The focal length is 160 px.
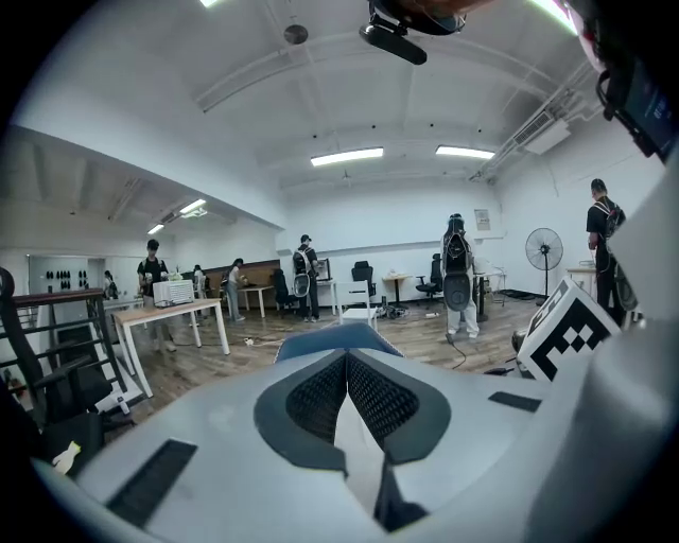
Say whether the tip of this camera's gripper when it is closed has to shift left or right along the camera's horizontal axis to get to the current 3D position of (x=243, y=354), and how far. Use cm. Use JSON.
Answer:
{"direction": "left", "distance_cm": 123.0}

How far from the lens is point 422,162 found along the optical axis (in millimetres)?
2924

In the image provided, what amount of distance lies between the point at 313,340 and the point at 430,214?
3.893m

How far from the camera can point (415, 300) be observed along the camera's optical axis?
3.577 meters

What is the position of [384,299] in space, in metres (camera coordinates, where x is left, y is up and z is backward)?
(-0.932, -0.628, -3.493)

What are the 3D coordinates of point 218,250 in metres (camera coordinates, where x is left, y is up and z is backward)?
(3.713, 0.620, -4.065)

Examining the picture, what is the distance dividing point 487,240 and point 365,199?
3220 millimetres

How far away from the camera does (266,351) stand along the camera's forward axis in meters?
1.775

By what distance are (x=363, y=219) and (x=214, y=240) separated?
4.365 metres

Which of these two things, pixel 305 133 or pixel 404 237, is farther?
pixel 404 237

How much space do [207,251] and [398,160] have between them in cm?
576.8

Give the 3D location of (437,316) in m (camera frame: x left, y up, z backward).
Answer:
(-1.613, -0.768, -2.455)

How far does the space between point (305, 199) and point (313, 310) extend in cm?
258.8

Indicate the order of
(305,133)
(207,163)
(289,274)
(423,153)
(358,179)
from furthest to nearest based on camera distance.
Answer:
1. (289,274)
2. (358,179)
3. (423,153)
4. (305,133)
5. (207,163)

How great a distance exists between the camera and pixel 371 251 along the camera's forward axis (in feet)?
11.964

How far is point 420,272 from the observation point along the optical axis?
351.1 centimetres

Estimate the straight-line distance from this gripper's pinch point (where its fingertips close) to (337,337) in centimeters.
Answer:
34.4

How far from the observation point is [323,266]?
330.1cm

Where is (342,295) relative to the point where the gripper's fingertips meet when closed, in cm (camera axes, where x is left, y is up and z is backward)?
(1.5, -20.6, -161.8)

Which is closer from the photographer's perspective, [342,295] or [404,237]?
[342,295]

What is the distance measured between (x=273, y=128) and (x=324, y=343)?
121.21 inches

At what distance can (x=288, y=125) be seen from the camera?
1928mm

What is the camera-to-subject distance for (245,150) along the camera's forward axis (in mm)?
2095

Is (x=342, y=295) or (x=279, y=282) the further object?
(x=279, y=282)

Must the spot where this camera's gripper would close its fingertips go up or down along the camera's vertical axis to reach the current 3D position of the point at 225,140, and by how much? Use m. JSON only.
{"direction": "up", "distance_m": 1.977}

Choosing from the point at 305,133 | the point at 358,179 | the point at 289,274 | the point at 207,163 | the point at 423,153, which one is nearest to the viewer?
the point at 207,163

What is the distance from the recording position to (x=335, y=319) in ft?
9.687
